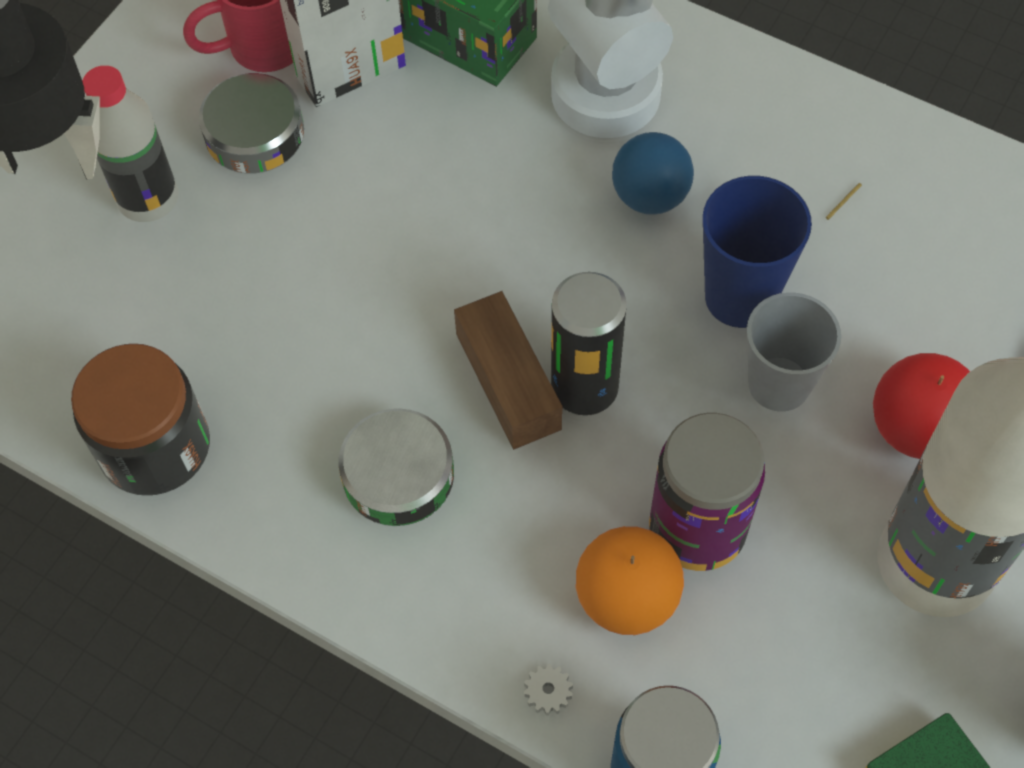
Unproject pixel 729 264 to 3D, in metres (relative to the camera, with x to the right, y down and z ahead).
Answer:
(0.160, -0.088, 1.155)

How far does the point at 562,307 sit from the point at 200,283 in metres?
0.337

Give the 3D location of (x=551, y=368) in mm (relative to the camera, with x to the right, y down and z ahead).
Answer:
(30, -12, 1189)

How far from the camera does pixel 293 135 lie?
51.63 inches

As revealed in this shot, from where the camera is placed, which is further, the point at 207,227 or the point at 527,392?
the point at 207,227

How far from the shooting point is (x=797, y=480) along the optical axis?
46.74 inches

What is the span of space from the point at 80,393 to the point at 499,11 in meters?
0.471

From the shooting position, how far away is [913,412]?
1.139 metres

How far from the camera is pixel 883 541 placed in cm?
113.8

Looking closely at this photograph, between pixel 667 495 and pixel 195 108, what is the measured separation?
0.572 metres

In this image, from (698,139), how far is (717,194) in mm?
171

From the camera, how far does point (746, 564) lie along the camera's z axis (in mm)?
1157

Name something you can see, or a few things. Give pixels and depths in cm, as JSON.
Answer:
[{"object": "bottle", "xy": [130, 149], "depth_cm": 121.9}, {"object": "ball", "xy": [652, 173], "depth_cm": 124.6}]

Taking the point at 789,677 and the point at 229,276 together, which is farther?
the point at 229,276

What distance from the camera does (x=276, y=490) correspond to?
1.191 metres

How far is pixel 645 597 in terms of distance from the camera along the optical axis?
42.47 inches

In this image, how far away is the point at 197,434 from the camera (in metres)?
1.166

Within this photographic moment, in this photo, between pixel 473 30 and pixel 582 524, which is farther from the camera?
pixel 473 30
